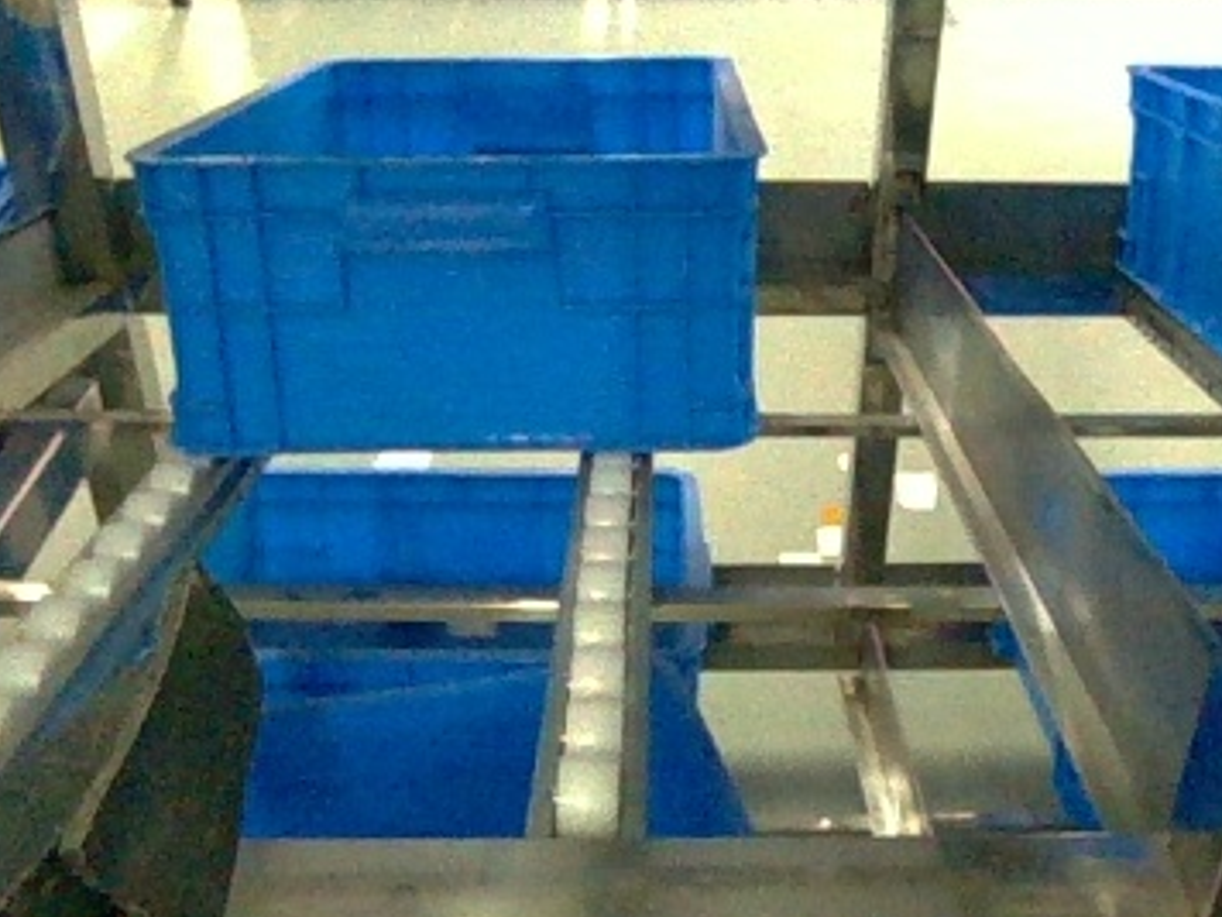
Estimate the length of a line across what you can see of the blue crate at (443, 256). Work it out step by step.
Actual size ≈ 29.9 cm
Edge pixels: (164, 261), (754, 251)
Apparent size = √((754 − 164)² + (261 − 251)²) = 590 px
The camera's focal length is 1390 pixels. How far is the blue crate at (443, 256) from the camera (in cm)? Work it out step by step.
Distance from the camera = focal length × actual size ÷ apparent size = 1390 × 29.9 ÷ 590 = 70.4 cm
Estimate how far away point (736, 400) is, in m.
0.748
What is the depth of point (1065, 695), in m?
0.595
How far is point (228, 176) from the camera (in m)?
0.686
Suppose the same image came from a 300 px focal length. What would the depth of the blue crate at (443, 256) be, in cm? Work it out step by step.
Distance from the camera = focal length × actual size ÷ apparent size = 300 × 29.9 ÷ 590 = 15.2 cm
